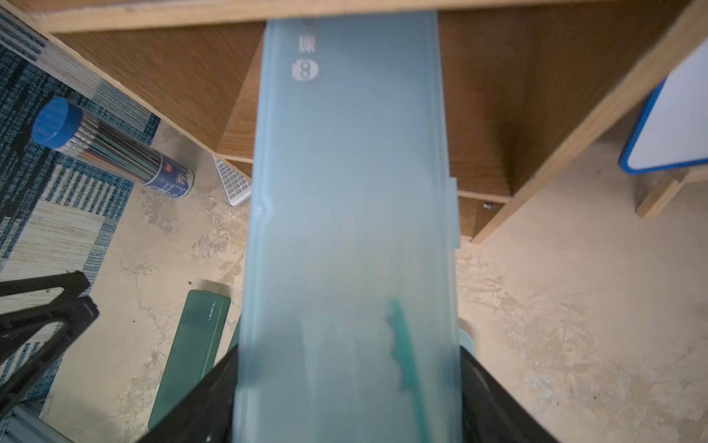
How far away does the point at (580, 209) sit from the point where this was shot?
33.0 centimetres
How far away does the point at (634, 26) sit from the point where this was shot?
8.9 centimetres
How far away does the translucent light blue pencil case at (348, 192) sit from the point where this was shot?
9.1 centimetres
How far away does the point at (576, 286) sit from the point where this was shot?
31.0 centimetres
